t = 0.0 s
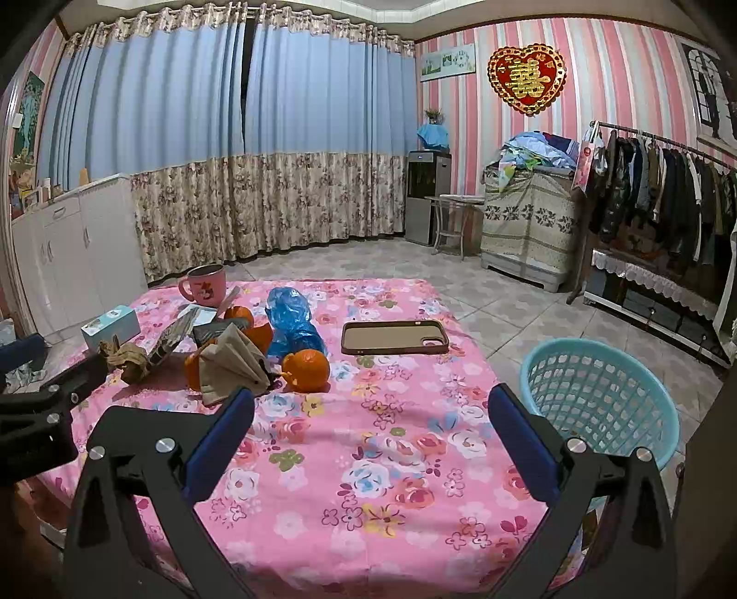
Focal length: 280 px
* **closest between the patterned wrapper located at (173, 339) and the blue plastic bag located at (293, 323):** patterned wrapper
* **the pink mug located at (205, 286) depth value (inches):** 18.2
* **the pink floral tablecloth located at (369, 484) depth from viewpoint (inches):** 7.7
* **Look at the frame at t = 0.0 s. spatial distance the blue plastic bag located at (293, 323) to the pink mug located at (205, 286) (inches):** 9.2
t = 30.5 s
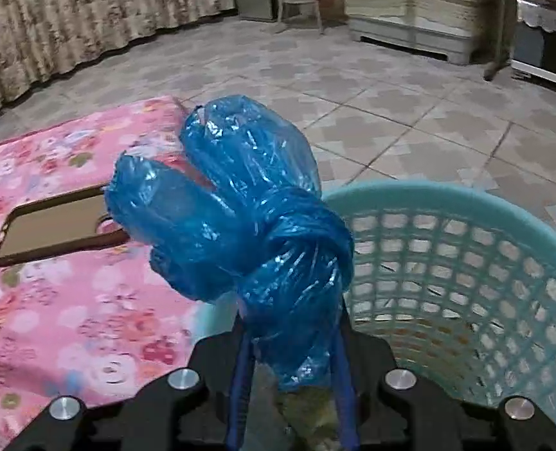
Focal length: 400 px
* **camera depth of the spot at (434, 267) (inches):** 12.0
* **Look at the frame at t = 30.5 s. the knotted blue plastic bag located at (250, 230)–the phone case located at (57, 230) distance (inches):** 11.0
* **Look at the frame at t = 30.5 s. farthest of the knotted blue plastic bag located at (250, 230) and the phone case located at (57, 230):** phone case
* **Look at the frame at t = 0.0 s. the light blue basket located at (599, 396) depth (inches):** 12.7
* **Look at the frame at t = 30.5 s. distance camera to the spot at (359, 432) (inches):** 2.6
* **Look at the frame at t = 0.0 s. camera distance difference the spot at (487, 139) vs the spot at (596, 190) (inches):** 32.1
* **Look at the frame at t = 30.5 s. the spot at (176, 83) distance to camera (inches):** 70.9
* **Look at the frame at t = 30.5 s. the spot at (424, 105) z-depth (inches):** 55.1
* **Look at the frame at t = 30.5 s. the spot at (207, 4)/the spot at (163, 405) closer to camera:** spot at (163, 405)
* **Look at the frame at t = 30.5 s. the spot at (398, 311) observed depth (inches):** 13.5
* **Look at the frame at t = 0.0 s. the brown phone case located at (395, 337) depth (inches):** 16.0
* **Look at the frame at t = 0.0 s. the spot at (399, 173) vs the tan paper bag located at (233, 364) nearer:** tan paper bag located at (233, 364)
